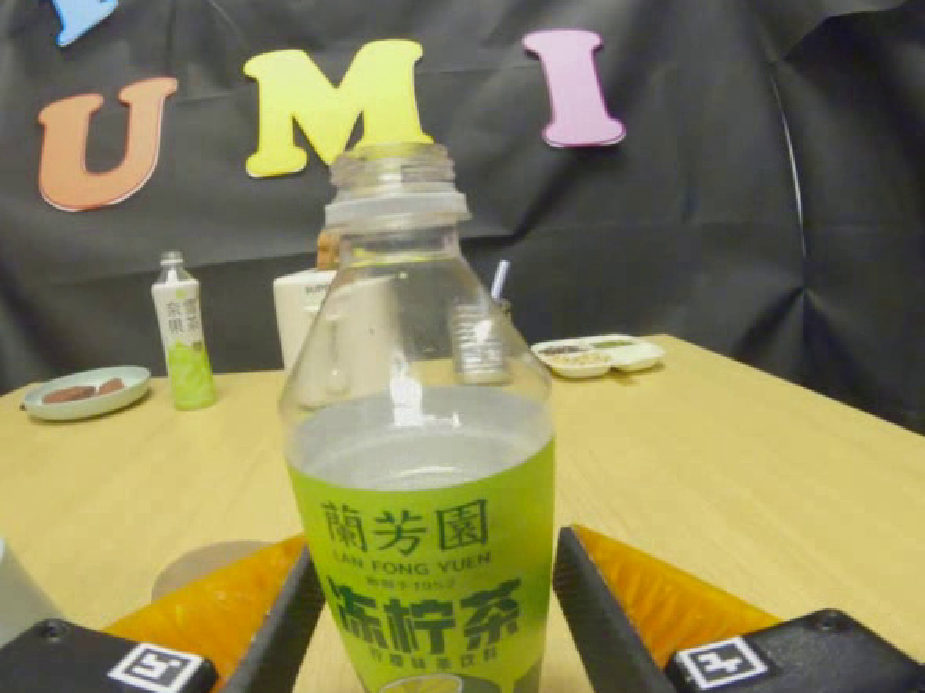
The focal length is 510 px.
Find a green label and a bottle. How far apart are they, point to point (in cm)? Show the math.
Green label: pixel (430, 557), depth ≈ 9.8 cm
Bottle: pixel (416, 420), depth ≈ 10.1 cm
Difference in the image plane ≈ 3.4 cm
Depth difference = 10.1 - 9.8 = 0.3 cm
Total distance = sqrt(difference in the image plane^2 + depth difference^2) = sqrt(3.4^2 + 0.3^2) = 3.4 cm
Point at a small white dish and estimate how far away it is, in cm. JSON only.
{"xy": [74, 408], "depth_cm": 50.1}
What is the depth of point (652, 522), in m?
0.259
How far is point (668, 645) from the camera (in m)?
0.075
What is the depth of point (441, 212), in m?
0.112
